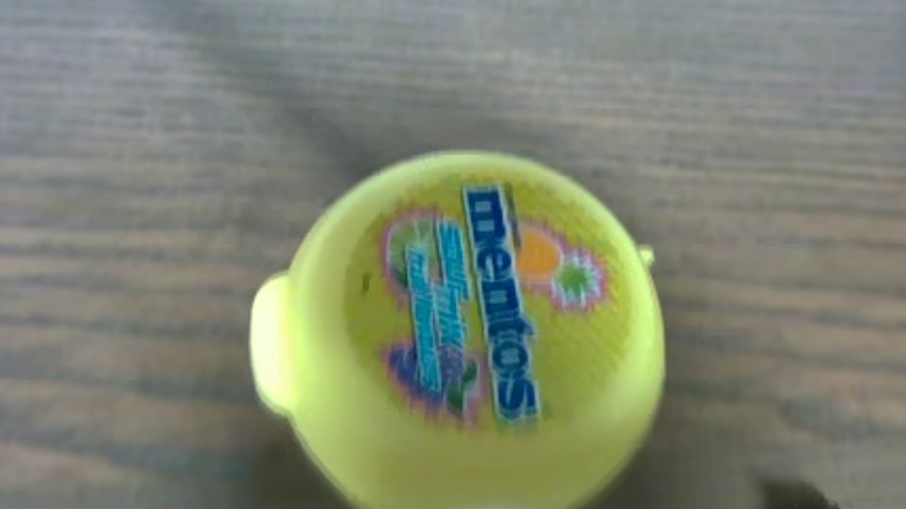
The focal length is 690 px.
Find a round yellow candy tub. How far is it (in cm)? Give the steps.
Pixel: (461, 357)
Opposite edges: (346, 193), (594, 495)
Apparent size = √((594 − 346)² + (495 − 193)²) = 391 px
Physical size ≈ 5.5 cm
Depth = focal length × physical size / apparent size = 690 × 5.5 / 391 = 9.7 cm
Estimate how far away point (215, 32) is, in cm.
21.6
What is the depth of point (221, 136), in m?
0.202
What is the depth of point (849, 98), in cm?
24.1
